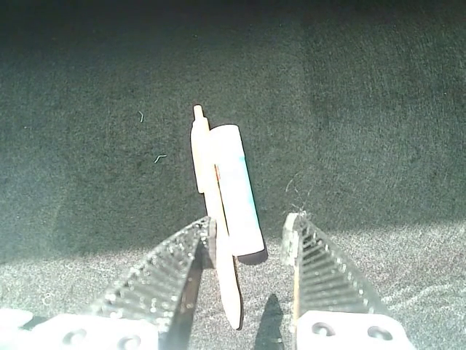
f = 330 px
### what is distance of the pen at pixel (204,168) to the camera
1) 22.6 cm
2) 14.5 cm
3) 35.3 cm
1) 22.6 cm

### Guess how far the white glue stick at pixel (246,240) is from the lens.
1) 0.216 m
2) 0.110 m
1) 0.216 m

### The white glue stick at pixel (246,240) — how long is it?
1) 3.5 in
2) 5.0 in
1) 3.5 in

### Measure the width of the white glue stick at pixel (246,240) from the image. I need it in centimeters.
2.0 cm

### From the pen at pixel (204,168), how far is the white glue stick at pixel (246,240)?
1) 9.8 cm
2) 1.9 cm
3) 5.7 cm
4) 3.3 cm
3) 5.7 cm

